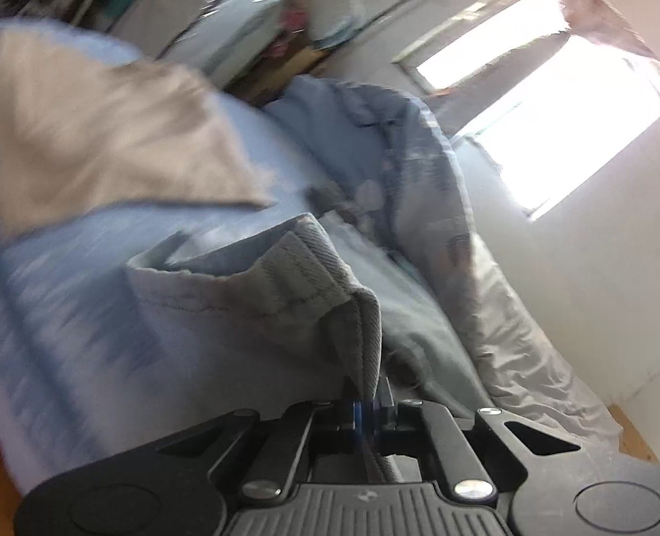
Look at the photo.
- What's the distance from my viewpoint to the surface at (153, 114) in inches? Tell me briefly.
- The camera depth at the surface at (153, 114) is 13.2 in.
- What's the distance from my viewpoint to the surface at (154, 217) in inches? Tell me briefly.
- The camera depth at the surface at (154, 217) is 10.9 in.
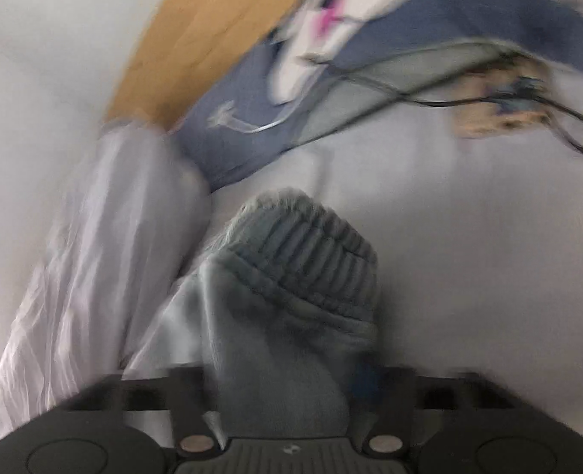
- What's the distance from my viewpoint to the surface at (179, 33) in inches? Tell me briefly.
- The camera depth at the surface at (179, 33) is 26.3 in.
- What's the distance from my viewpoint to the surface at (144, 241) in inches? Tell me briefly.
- The camera depth at the surface at (144, 241) is 16.3 in.
